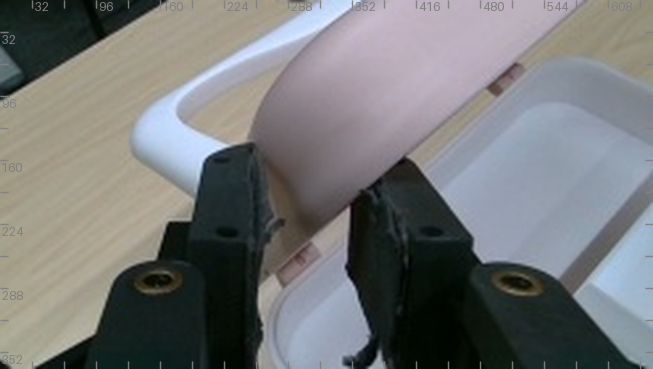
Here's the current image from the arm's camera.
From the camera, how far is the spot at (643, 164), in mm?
Approximately 294 mm
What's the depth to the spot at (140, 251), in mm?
Approximately 385 mm
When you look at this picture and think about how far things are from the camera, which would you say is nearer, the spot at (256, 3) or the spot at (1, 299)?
The spot at (1, 299)
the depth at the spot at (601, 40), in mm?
Approximately 500 mm
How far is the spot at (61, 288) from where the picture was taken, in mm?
Approximately 370 mm
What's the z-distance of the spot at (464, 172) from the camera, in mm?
Approximately 296 mm
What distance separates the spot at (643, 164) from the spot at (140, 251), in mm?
Approximately 300 mm
